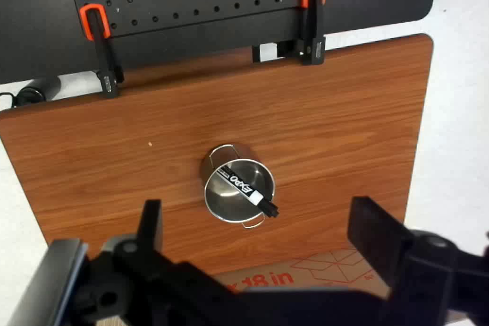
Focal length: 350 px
Q1. Give the true size of the table along its longest axis.
A1. 0.598 m.

Q2. How much is the distance from the black marker seen at (242, 185) to the table seen at (93, 156)?
A2. 0.212 m.

